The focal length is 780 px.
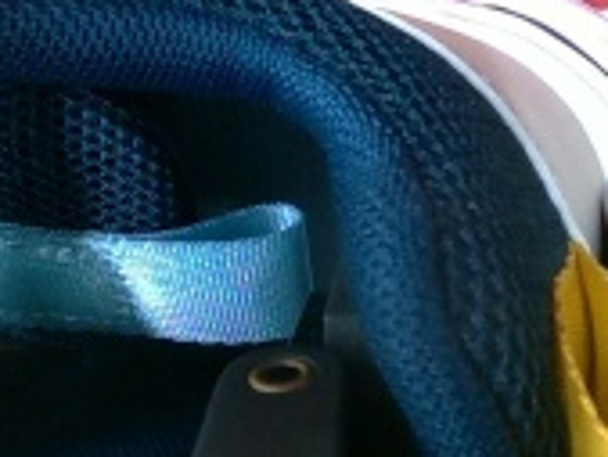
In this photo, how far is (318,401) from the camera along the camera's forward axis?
0.232 feet

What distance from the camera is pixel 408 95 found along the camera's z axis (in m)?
0.08

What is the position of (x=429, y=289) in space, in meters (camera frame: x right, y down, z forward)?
(0.013, 0.006, 0.078)

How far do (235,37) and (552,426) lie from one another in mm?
53

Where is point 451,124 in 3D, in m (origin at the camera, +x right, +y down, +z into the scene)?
(0.016, -0.011, 0.084)

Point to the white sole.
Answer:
[548, 70]

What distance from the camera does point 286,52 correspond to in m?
0.09

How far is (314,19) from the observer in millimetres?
87

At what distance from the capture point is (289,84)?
87 millimetres

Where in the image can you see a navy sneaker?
[224,109]

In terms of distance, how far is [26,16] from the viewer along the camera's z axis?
8.9 centimetres

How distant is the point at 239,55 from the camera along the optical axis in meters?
0.09

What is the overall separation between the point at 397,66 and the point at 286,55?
12 millimetres

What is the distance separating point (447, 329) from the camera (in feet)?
0.25
